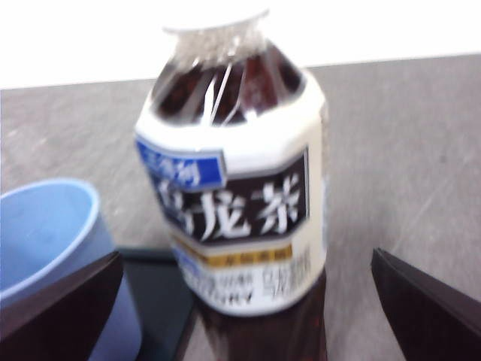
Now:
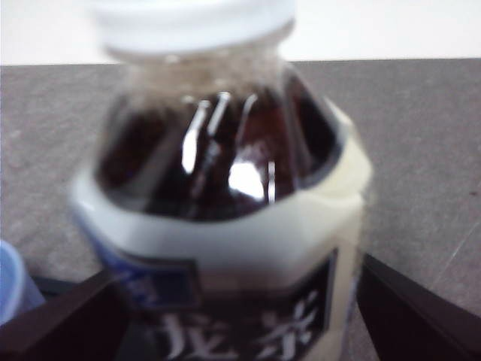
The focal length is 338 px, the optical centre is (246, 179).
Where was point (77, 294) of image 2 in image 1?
on the gripper
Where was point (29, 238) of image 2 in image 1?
hidden
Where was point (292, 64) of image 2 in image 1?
hidden
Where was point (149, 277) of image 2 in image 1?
moved
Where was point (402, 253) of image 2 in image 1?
[383, 207]
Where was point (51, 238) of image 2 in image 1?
hidden
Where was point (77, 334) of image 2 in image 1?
on the gripper
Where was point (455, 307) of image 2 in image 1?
on the gripper
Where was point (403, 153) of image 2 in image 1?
[383, 133]
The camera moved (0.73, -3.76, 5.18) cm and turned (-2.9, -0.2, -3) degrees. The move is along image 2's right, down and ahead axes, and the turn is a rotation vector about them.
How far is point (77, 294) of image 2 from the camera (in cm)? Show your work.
In image 1: it moves with the camera, so can't triangulate
Depth ≈ 9.0 cm
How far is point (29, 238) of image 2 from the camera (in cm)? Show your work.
In image 1: hidden, so can't triangulate
Depth ≈ 29.3 cm
